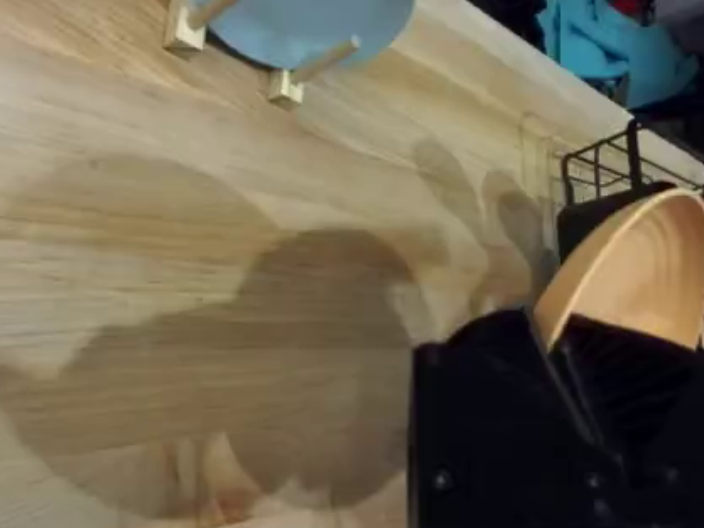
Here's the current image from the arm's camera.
Given the plate at (x=308, y=10) and the rack at (x=610, y=171), return the one farther from the camera.
Answer:
the rack
Which is the closer of the two, the small wooden stand at (x=284, y=88) or the surface at (x=608, y=466)?
Answer:
the surface at (x=608, y=466)
How far off is the surface at (x=686, y=513) from whoever took this picture in metres?
Answer:
0.105 meters
depth from camera for the surface at (x=527, y=522)
(Unit: metres)
Answer:
0.109 meters
Tell me how far into the scene the surface at (x=640, y=17) sits, measured from the camera. (Unit: metres)
Answer:
2.702 meters
